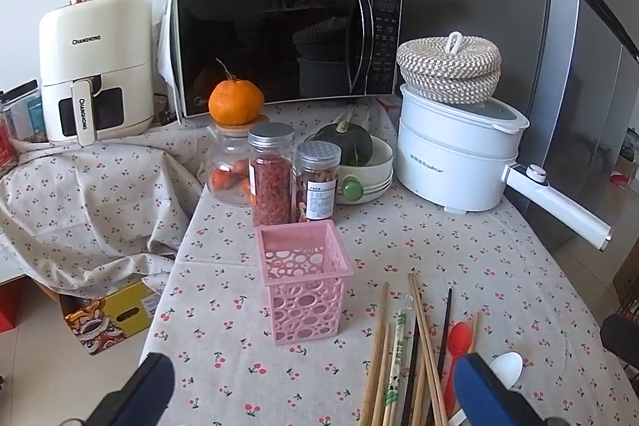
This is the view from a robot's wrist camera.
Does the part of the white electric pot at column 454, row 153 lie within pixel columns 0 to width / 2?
no

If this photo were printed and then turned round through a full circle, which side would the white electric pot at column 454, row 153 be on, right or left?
right

